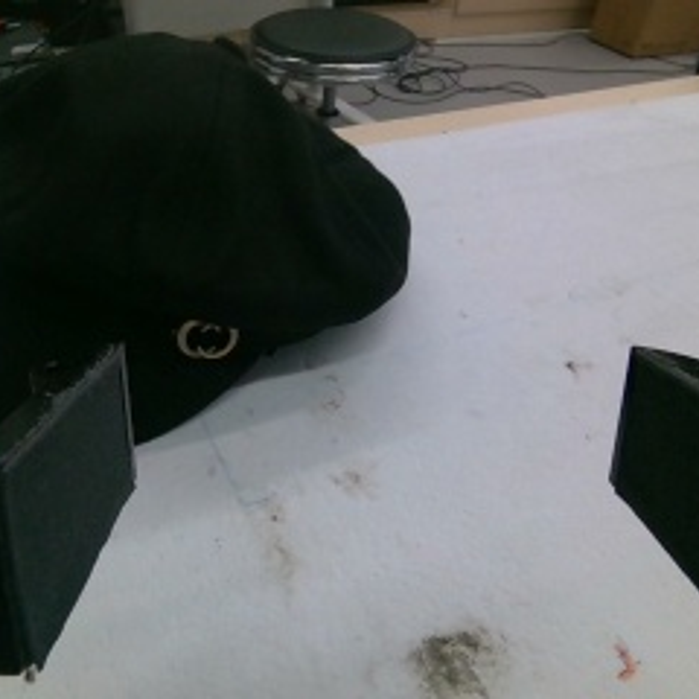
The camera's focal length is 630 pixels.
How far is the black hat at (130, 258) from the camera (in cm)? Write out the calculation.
Physical size: about 15.3 cm
Opposite edges: (23, 73), (211, 398)
Apparent size = sqrt((211 - 23)^2 + (398 - 73)^2) = 375 px
Distance = focal length * physical size / apparent size = 630 * 15.3 / 375 = 25.7 cm
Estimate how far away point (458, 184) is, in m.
0.430
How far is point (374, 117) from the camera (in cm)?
207.0
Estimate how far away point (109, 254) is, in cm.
23.2
